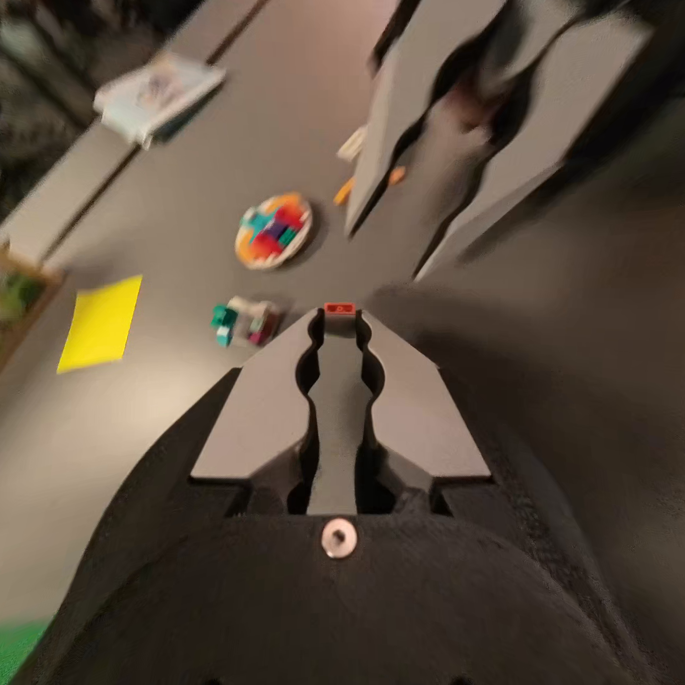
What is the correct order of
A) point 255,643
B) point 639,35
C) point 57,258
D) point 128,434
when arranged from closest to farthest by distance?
point 255,643 < point 639,35 < point 128,434 < point 57,258

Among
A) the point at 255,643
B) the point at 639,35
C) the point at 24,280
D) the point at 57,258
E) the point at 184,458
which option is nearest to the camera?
the point at 255,643

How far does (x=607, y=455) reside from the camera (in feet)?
0.406

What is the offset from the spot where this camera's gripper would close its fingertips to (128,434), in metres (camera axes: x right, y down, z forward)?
(-0.155, 0.082, 0.057)

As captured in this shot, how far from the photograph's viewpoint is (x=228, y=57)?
1.243ft

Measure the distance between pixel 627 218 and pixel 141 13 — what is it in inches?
90.43

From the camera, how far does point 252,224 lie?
22.9 centimetres

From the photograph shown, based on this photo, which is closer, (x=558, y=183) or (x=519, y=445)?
(x=519, y=445)

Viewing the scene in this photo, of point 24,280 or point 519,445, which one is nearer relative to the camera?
point 519,445

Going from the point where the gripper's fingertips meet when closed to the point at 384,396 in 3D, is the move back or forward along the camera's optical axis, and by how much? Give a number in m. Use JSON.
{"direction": "back", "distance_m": 0.067}

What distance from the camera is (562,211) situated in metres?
0.168

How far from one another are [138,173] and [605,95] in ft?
1.405

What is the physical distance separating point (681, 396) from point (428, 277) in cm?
12.5

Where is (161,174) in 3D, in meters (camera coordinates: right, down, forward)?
(-0.206, -0.191, 0.326)

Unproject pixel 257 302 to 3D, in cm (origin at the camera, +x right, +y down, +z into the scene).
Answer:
(-6.4, -3.0, 21.6)

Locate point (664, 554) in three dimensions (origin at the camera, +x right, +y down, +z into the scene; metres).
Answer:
(0.122, 0.080, 0.108)

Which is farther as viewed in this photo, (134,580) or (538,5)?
(538,5)

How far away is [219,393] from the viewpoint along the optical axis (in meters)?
0.085

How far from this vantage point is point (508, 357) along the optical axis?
150mm

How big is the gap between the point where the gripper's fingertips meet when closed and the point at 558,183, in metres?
0.157

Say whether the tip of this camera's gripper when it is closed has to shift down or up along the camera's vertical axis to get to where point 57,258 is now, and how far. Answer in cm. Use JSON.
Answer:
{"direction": "up", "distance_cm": 8.1}

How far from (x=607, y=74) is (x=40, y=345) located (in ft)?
1.438

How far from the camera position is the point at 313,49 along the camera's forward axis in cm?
31.9

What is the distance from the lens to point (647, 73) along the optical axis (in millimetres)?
98

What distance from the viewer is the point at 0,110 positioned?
1.758 metres

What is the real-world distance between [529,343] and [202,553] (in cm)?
16.1

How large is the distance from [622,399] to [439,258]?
104 millimetres
